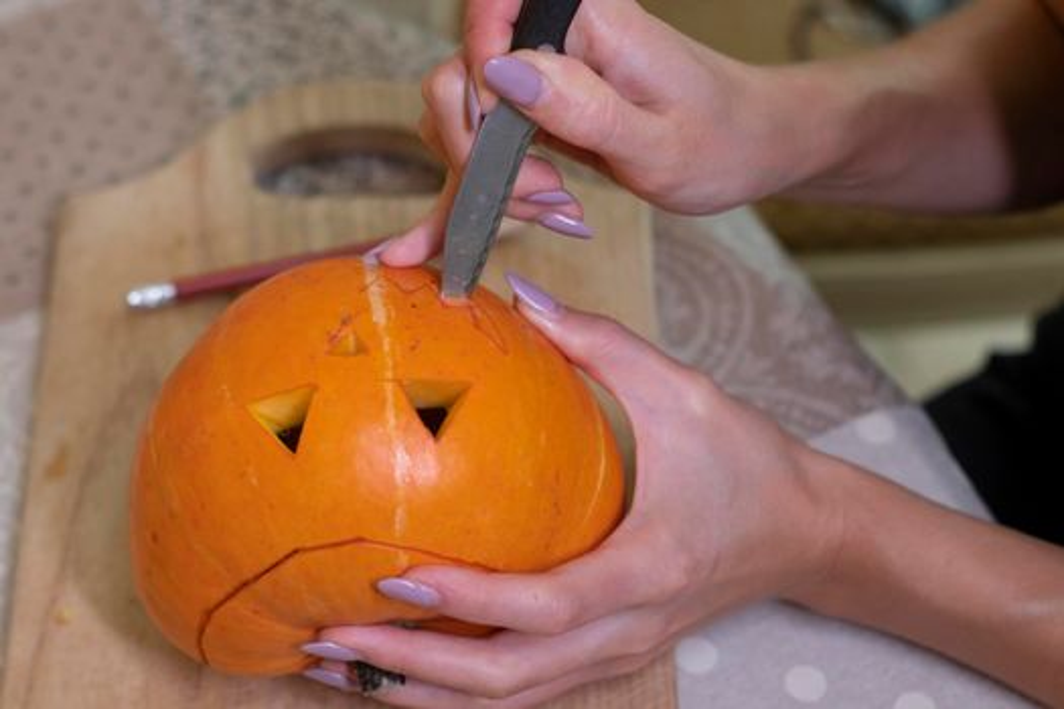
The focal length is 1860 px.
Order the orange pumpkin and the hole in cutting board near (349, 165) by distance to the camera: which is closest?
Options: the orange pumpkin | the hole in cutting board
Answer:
the orange pumpkin
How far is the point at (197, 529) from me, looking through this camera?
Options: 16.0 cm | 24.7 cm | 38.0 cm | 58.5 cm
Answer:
58.5 cm
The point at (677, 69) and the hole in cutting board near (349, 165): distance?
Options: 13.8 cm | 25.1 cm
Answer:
25.1 cm
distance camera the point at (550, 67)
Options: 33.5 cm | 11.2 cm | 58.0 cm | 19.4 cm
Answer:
58.0 cm
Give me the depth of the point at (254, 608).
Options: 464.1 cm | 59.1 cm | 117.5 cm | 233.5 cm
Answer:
59.1 cm
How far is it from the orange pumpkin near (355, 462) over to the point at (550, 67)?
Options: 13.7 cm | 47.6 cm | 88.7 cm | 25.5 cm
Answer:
13.7 cm
